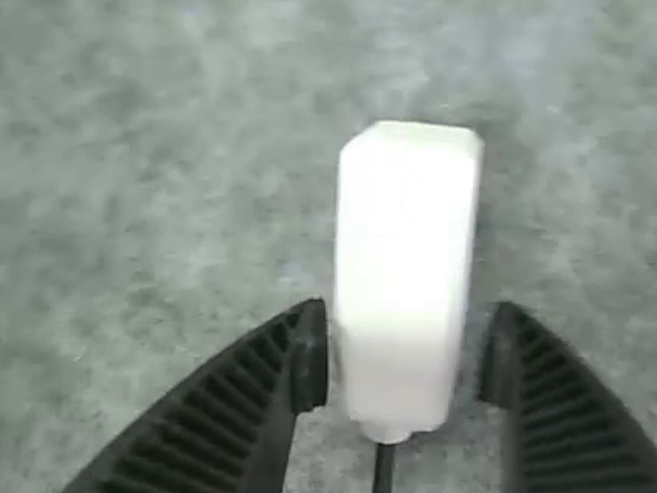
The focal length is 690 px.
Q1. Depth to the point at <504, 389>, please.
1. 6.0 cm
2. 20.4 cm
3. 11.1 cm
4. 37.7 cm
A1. 3

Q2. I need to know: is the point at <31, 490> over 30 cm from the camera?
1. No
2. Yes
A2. 1

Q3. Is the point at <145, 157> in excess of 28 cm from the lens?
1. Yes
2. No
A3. 2

